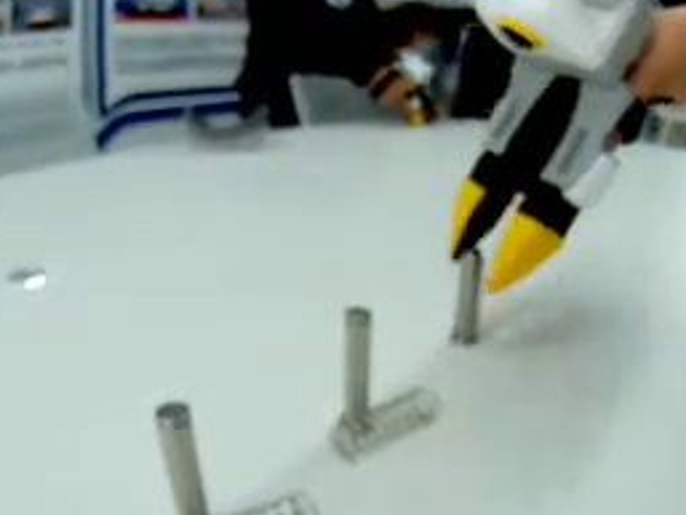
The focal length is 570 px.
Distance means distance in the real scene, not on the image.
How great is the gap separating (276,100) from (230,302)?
1228 mm

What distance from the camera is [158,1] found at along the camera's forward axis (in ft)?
7.160

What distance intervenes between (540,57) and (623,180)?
71.3 centimetres

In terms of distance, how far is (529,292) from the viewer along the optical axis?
0.404m

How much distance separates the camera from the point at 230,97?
2.597 m

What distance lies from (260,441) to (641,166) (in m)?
1.037

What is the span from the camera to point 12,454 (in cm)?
21.6

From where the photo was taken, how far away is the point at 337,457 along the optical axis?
231 mm

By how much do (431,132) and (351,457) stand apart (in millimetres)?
1181

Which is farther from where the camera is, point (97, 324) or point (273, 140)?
point (273, 140)

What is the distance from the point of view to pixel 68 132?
39.38 inches

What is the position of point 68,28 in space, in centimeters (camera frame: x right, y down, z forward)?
(-108.2, -90.7, 191.3)

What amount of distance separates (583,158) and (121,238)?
1.380ft

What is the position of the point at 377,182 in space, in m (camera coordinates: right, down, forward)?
(0.047, -0.102, 0.768)

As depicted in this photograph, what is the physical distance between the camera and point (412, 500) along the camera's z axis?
205 mm

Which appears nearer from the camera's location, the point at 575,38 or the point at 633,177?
the point at 575,38

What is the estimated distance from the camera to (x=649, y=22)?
24.3cm

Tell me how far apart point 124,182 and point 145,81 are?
169.1 cm

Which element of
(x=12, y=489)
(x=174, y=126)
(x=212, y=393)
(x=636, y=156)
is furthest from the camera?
(x=174, y=126)

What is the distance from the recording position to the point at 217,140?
3.356 feet

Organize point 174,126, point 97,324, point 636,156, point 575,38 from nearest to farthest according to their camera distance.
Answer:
1. point 575,38
2. point 97,324
3. point 636,156
4. point 174,126

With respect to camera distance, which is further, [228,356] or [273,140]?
[273,140]

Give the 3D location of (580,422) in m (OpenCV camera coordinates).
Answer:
(0.115, 0.080, 0.249)
